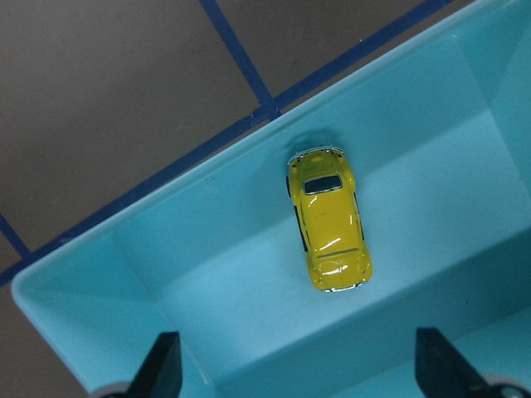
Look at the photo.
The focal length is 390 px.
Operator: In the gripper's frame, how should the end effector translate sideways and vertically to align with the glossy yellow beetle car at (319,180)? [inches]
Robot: Shift 0.9 in right and 2.3 in up.
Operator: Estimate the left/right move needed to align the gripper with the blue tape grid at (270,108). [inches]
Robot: 0.4 in left, approximately.
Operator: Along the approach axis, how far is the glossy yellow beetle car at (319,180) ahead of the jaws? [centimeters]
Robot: Close to 10.6 cm.
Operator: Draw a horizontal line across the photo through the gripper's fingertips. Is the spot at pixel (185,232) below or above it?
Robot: In the photo, the spot at pixel (185,232) is above the gripper's fingertips.
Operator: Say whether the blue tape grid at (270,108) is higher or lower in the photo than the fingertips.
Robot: The blue tape grid at (270,108) is higher in the photo.
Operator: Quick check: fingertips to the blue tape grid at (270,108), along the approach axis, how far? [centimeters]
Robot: Around 13.6 cm forward.
